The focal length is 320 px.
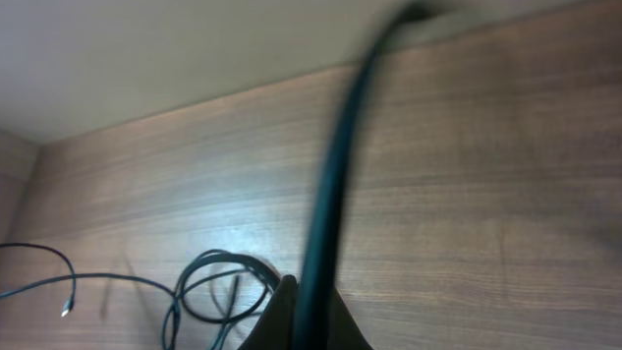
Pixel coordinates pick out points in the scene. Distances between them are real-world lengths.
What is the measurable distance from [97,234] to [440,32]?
0.765 metres

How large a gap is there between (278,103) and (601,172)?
1.549ft

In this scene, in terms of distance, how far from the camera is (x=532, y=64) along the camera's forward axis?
0.432 metres

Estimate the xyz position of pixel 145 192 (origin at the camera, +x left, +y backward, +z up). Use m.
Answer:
(0.343, -0.658, -0.036)

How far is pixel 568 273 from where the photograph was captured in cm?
34.1

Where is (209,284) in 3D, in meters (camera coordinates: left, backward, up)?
(0.164, -0.515, -0.178)

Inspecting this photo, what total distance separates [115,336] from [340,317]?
65.3cm

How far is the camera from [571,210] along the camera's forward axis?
1.176 ft

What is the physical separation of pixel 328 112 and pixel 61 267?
66.4cm

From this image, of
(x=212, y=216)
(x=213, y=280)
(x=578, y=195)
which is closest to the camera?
(x=578, y=195)

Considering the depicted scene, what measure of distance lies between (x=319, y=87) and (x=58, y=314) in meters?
0.686

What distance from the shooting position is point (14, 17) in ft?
1.580

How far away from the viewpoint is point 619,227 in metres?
0.337

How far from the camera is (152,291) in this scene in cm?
55.8

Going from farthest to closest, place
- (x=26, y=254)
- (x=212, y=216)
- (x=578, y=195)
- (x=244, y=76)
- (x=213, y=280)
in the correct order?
(x=26, y=254) → (x=244, y=76) → (x=212, y=216) → (x=213, y=280) → (x=578, y=195)

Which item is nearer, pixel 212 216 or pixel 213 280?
pixel 213 280

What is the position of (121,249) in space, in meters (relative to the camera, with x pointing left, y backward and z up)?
(0.377, -0.627, -0.148)

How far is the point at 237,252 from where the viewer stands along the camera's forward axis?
517mm

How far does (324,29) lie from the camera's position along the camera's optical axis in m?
0.493

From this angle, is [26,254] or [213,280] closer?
[213,280]

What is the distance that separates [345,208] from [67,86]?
62.6cm

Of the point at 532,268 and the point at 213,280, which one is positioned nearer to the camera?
the point at 532,268

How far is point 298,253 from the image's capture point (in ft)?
1.553
